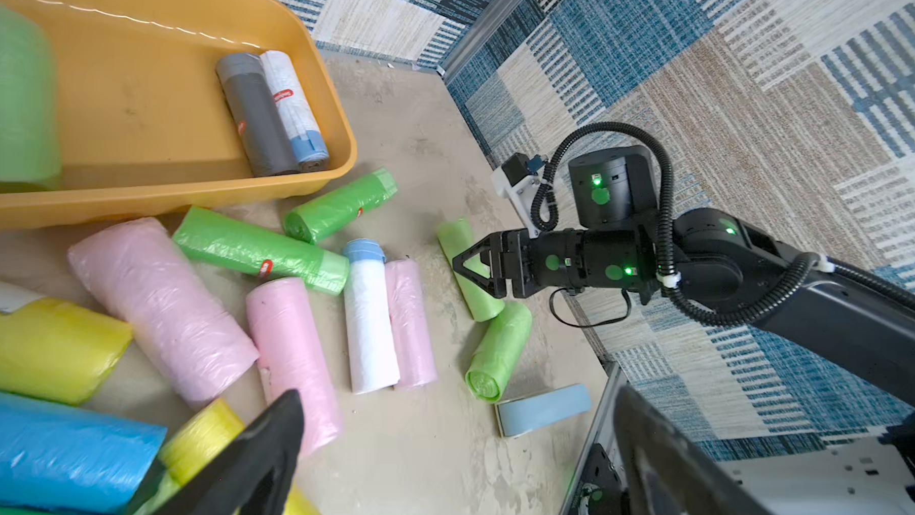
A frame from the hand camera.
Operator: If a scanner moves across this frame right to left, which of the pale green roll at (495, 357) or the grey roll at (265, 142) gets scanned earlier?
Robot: the pale green roll
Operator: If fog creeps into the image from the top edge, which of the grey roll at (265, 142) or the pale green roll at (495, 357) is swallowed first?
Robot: the grey roll
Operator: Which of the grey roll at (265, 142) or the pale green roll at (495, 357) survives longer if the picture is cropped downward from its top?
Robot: the pale green roll
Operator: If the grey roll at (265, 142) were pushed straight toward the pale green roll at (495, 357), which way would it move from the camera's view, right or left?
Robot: right
